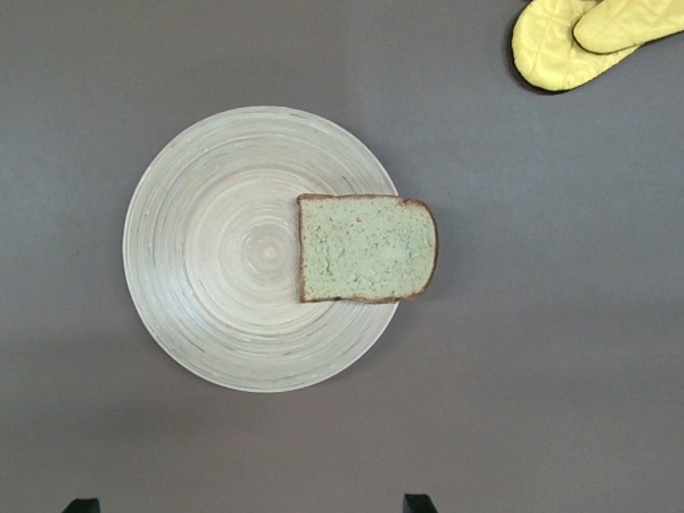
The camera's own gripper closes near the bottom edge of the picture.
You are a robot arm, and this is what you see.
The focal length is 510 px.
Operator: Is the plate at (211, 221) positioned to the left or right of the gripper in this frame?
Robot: left
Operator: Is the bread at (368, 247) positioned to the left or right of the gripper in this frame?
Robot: right
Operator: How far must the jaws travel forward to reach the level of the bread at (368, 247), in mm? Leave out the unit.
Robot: 369
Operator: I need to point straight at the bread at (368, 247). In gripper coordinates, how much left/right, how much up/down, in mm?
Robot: 94 right, 97 up
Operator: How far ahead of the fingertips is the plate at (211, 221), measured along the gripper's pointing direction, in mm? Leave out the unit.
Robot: 407
